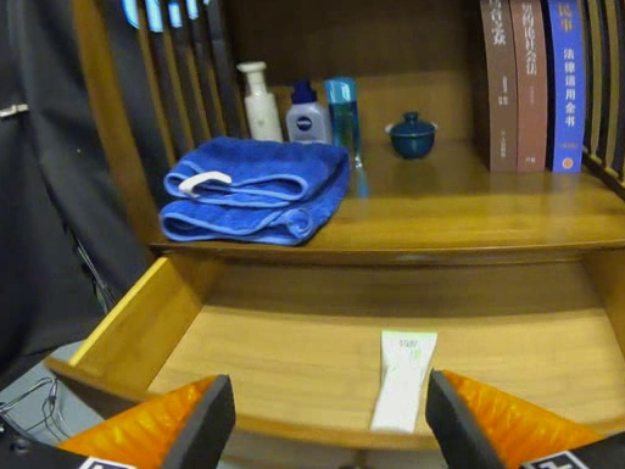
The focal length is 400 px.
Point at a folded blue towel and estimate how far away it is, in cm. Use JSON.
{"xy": [252, 190], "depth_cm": 39.1}
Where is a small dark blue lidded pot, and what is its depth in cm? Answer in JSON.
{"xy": [412, 135], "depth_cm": 52.5}
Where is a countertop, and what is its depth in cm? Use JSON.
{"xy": [492, 215], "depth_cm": 38.1}
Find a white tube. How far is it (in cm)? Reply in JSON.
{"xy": [402, 379], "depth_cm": 32.6}
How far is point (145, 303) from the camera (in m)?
0.370
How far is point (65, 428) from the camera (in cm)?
60.8
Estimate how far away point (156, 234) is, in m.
0.410
